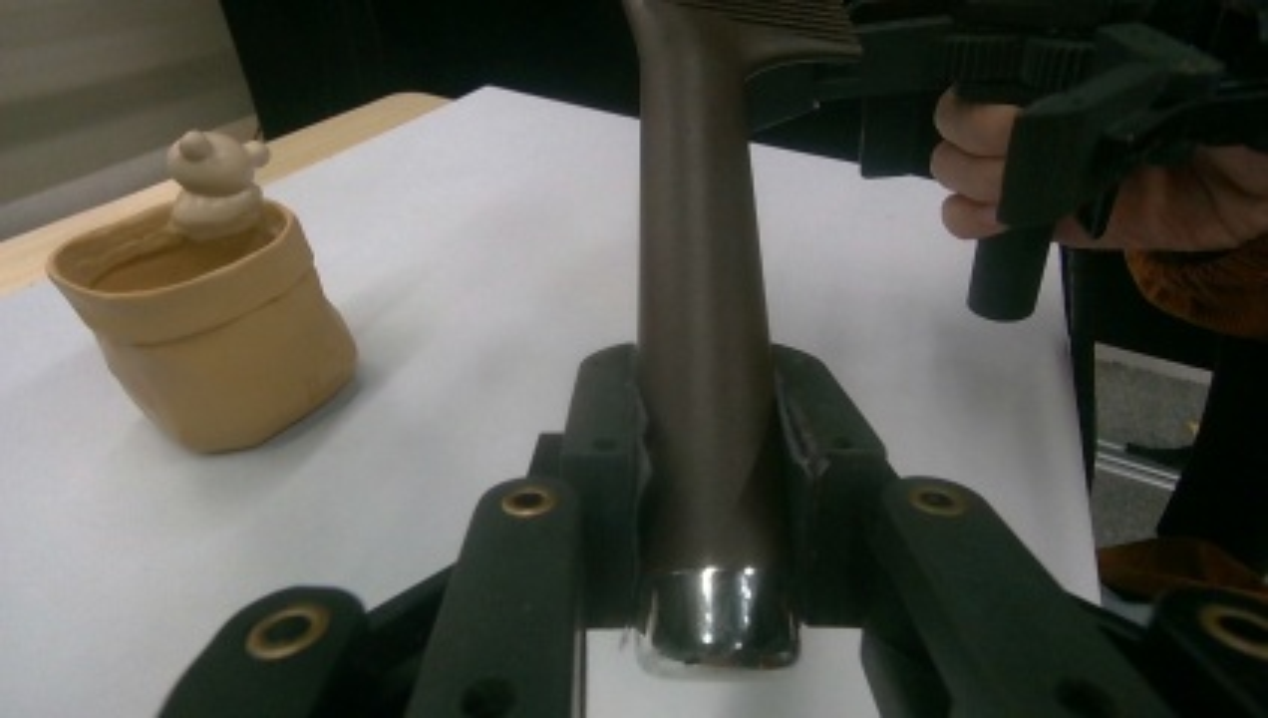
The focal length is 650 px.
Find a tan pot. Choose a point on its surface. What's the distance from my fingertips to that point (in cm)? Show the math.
Where the fingertips would meet: pixel (690, 403), depth ≈ 11.4 cm
Tan pot: pixel (207, 315), depth ≈ 21.8 cm
Ahead = object depth − fingertip depth = 21.8 − 11.4 = 10.4 cm
Right of the fingertips ≈ -15.4 cm
Down from the fingertips ≈ -2.2 cm
Straight-line distance = √(ahead² + right² + down²) = √(10.4² + (-15.4)² + (-2.2)²) = 18.7 cm
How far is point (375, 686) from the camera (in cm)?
6.1
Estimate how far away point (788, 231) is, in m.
0.42
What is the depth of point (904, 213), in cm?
45.7
